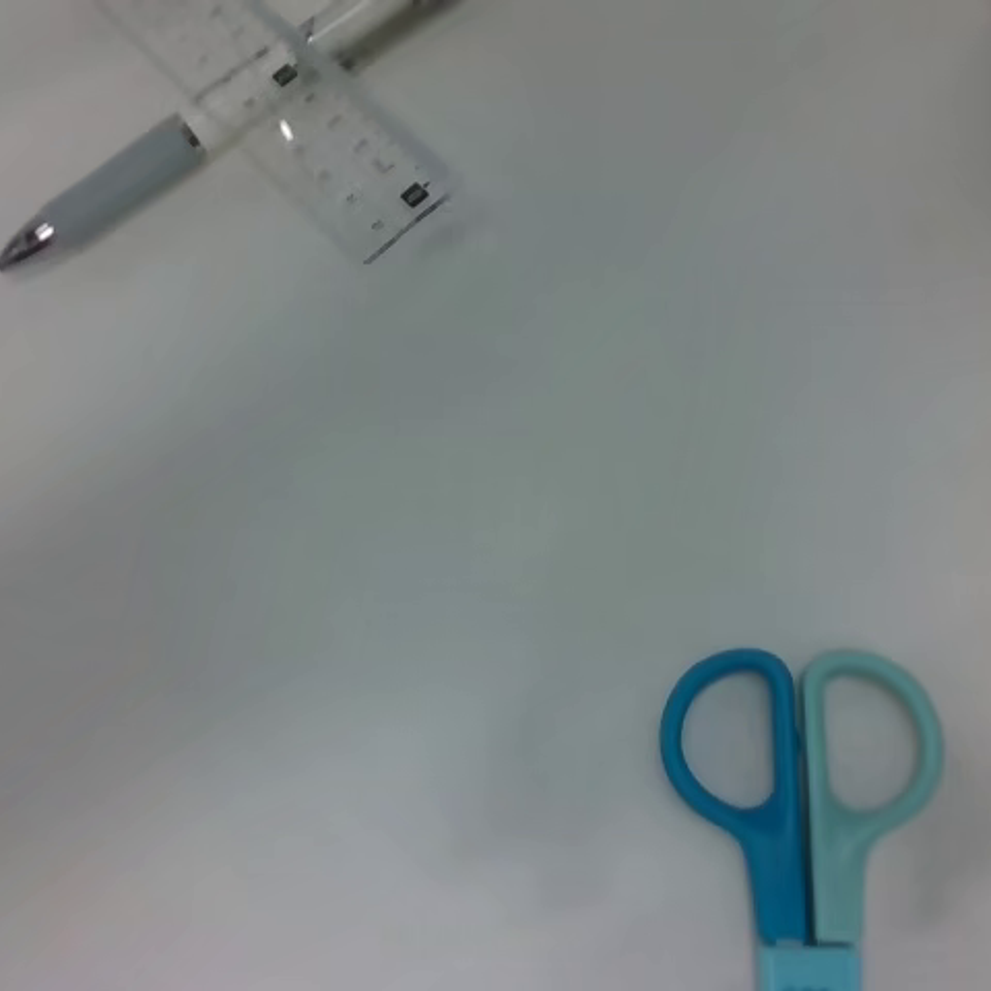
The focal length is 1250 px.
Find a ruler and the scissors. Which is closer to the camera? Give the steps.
Ruler: pixel (294, 135), depth ≈ 29.0 cm
Scissors: pixel (800, 795), depth ≈ 23.8 cm
Compare the depths: 23.8 < 29.0
Answer: scissors
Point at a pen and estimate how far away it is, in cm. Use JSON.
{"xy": [110, 199], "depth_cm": 29.6}
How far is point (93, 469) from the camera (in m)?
0.281
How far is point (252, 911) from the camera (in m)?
0.248
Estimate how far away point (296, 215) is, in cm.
29.6
